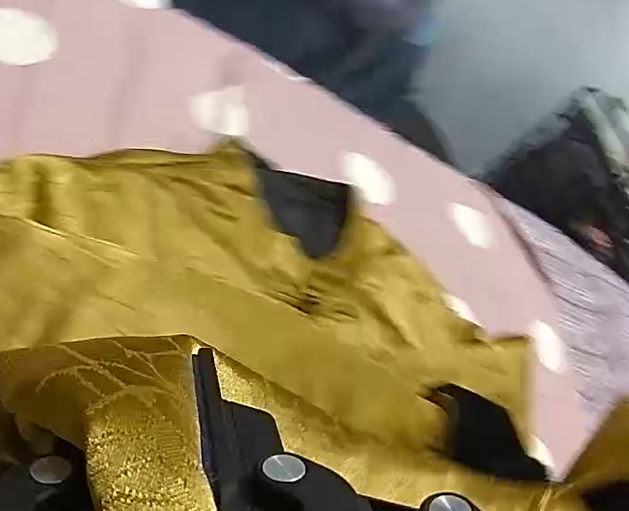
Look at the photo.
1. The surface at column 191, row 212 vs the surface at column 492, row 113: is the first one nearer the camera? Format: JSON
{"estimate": true}
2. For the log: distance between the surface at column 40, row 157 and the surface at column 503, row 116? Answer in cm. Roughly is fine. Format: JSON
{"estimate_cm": 166}
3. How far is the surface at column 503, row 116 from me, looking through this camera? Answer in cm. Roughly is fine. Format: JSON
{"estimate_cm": 168}
